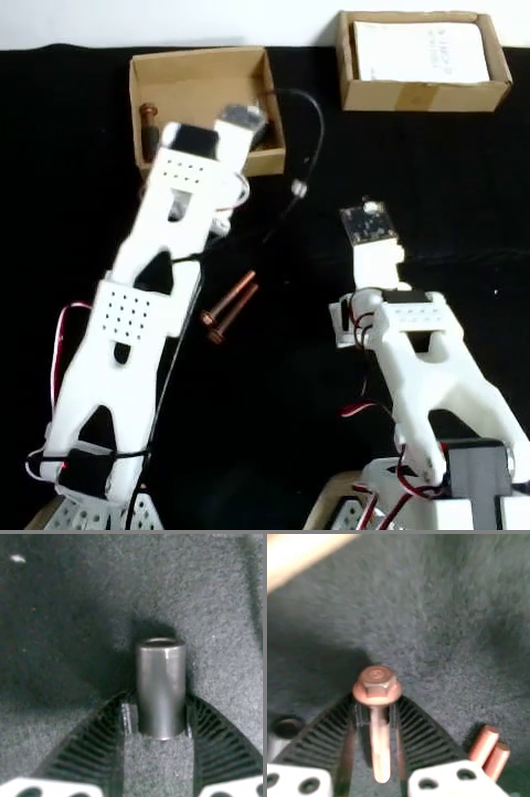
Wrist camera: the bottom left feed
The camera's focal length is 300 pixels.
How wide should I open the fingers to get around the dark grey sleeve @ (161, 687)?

around 1.8 centimetres

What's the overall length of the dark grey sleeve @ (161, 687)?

around 3.8 centimetres

